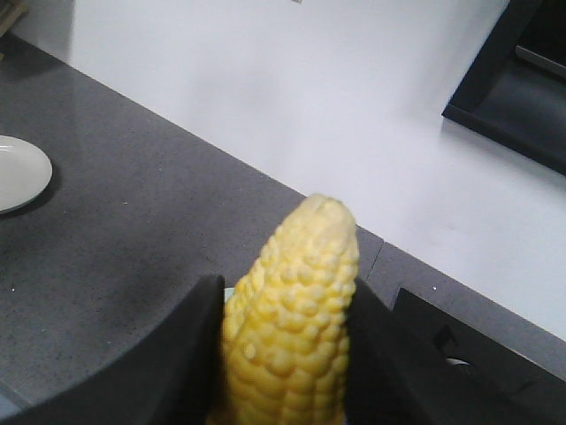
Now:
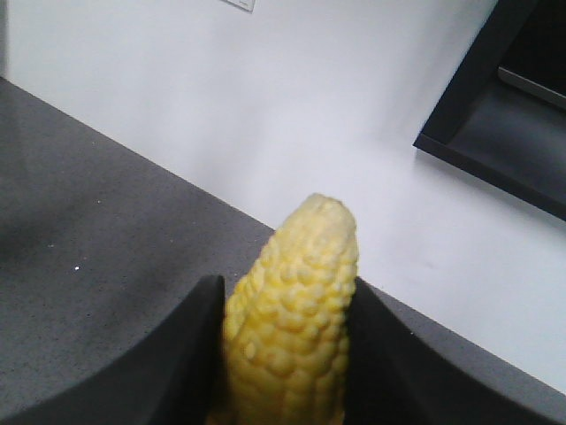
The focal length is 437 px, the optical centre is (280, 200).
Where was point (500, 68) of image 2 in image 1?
[517, 46]
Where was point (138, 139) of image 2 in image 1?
[188, 117]
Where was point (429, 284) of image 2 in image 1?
[449, 245]
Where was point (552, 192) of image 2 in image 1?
[560, 154]
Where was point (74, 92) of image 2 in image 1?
[132, 75]
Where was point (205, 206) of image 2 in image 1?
[248, 177]
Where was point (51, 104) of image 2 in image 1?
[109, 86]
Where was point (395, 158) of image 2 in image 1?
[423, 129]
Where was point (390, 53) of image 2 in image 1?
[422, 36]
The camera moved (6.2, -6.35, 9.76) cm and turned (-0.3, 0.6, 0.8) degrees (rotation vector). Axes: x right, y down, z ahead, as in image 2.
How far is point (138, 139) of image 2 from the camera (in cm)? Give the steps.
Same point in image 1: (188, 117)
Lens distortion: small
Without the rotation = (188, 117) rotated by (0.3, -0.6, -0.8) degrees = (182, 116)
Parallax in x = 182 - 138 = 44 px
Pixels from centre = 182 - 280 = -98 px
Depth = (focal length * move right - pixels from centre * move ahead) / parallax = (437 * 6.2 - (-98) * 9.76) / 44 = (2709.4 - (-956.48)) / 44 = 3665.88 / 44 = 83.3 cm
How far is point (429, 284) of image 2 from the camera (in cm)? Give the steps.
Same point in image 1: (449, 245)
Lens distortion: small
Without the rotation = (449, 245) rotated by (0.3, -0.6, -0.8) degrees = (444, 240)
Parallax in y = 240 - 284 = -44 px
Pixels from centre = 240 - 200 = 40 px
Depth = (focal length * move down - pixels from centre * move ahead) / parallax = (437 * (-6.35) - 40 * 9.76) / (-44) = (-2774.95 - 390.4) / (-44) = -3165.35 / (-44) = 71.9 cm
